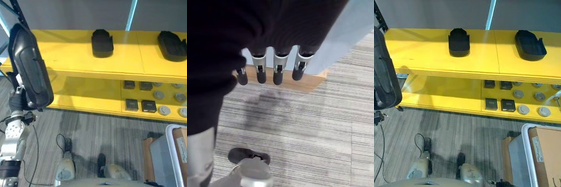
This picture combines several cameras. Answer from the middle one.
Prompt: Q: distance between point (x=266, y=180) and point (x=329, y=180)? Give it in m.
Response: about 0.435m

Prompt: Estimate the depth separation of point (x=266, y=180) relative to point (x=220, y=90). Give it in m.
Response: about 0.187m

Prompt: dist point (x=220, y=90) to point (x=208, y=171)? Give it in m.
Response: about 0.059m

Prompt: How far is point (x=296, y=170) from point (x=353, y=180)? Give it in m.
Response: about 0.246m

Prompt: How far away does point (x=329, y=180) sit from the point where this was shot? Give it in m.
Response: about 0.554m

